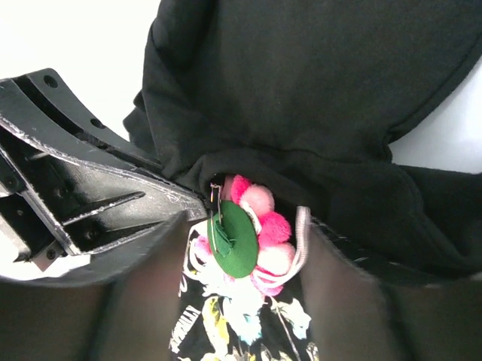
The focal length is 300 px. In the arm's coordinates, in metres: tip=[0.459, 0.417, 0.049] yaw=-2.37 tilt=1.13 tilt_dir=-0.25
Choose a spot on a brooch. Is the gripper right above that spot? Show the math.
Brooch: pixel (245, 239)
Where the gripper would land: (242, 215)
Offset right in the image ≈ 0.002 m
Offset up in the image ≈ -0.011 m
Image right, in the arm's axes = (cos(yaw), sin(yaw)) = (cos(-2.37), sin(-2.37)) = (-0.717, -0.697)
Image up, in the arm's axes = (-sin(yaw), cos(yaw)) = (0.697, -0.717)
Move = offset right · image right + offset up · image up = 0.002 · (-0.717, -0.697) + (-0.011) · (0.697, -0.717) = (-0.009, 0.006) m
New position = tip + move = (0.459, 0.417) + (-0.009, 0.006) = (0.450, 0.423) m
Distance to move = √((-0.009)² + 0.006²) = 0.011 m
Lined up (within 0.02 m)? 0.011 < 0.02, so yes
